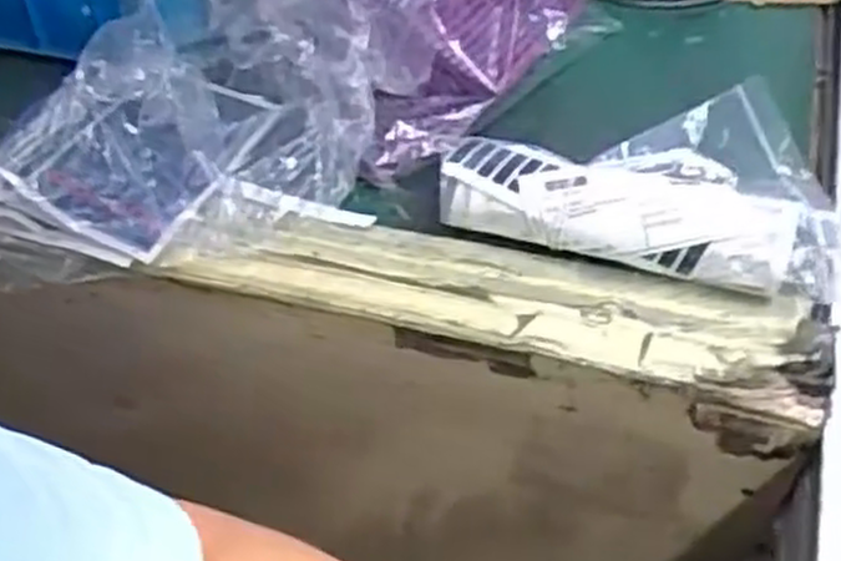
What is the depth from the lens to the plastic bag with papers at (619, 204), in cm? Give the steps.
Opposite edges: (440, 159), (835, 220)
Physical size across the line of sight ≈ 22.1 cm
Size in the image = √((835 − 440)² + (220 − 159)²) = 400 px
Focal length ≈ 960 px
Depth = focal length × physical size ÷ size in the image = 960 × 22.1 ÷ 400 = 53.0 cm
